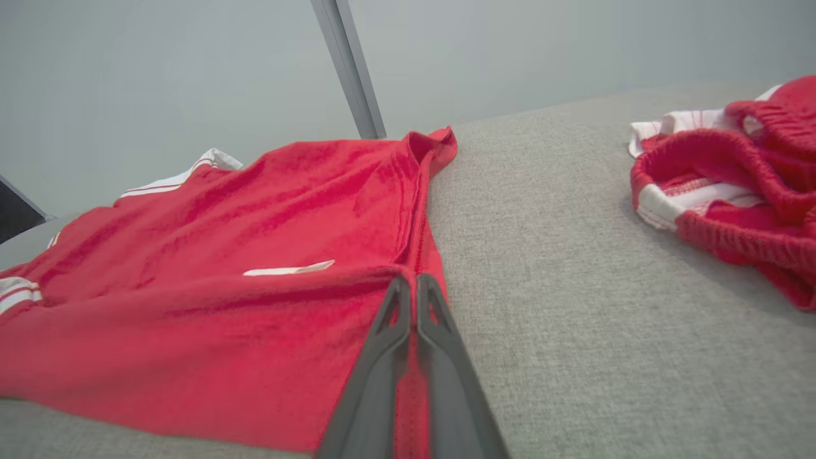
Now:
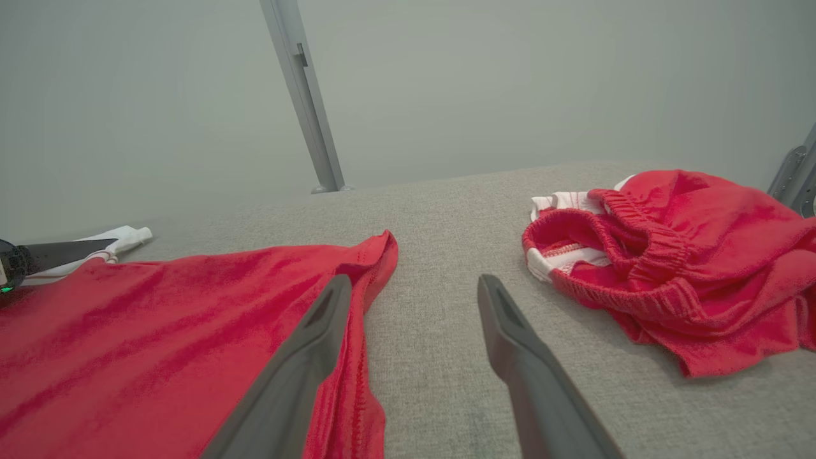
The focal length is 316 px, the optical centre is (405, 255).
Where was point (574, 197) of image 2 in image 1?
[696, 117]
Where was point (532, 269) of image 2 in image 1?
[645, 214]
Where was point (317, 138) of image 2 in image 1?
[354, 84]
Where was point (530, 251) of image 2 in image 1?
[647, 189]
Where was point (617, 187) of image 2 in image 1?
[763, 99]
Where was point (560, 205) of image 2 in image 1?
[677, 129]
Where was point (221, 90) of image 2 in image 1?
[252, 39]
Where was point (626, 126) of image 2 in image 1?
[723, 42]
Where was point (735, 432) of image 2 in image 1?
out of view
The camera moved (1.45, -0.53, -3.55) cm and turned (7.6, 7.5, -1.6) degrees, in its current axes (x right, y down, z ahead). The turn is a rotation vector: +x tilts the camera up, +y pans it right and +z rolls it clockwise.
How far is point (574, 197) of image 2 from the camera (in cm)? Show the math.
Match in image 1: (696, 117)
Lens distortion: too large to triangulate
Depth by eye ≈ 22.5 cm
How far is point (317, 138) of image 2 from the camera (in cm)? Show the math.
Match in image 1: (354, 84)
Lens distortion: small
Corrected for the turn = (354, 84) rotated by (-7.6, -7.5, 1.6) degrees = (319, 129)
Shift in y = 129 - 138 = -9 px, too small to triangulate
Depth by eye ≈ 64.0 cm
